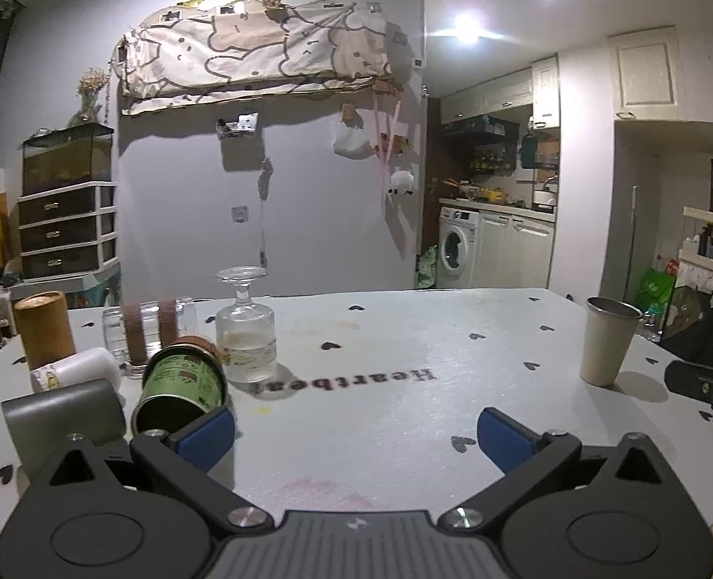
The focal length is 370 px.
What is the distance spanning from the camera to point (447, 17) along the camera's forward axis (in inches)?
62.09

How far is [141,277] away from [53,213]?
42.8cm

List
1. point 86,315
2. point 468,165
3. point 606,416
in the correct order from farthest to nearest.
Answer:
1. point 468,165
2. point 86,315
3. point 606,416

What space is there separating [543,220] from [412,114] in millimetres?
1271

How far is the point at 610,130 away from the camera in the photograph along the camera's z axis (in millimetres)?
1427

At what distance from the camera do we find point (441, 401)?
1.243ft

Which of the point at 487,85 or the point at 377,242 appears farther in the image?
the point at 487,85

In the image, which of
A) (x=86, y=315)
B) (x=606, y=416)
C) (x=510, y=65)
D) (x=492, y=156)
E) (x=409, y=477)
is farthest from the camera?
(x=492, y=156)

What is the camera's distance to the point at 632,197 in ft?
4.99

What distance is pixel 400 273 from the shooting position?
1426 mm

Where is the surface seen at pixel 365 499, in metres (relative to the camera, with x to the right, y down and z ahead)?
(0.007, 0.155, 0.242)

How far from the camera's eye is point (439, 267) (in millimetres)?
3442

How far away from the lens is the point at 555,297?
0.80m

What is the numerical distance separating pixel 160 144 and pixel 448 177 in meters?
2.98

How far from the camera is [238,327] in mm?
394

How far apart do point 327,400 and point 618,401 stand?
14.19 inches

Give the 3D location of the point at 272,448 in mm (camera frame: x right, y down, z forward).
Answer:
(-74, 138, 296)

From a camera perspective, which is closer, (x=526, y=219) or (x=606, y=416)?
(x=606, y=416)

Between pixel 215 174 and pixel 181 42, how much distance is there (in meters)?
0.54

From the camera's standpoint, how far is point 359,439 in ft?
1.03

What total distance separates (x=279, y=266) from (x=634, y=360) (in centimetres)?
113.2

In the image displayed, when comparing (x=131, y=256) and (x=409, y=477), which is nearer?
(x=409, y=477)

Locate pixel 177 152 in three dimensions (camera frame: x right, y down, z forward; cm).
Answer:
(-61.6, -49.0, 111.0)
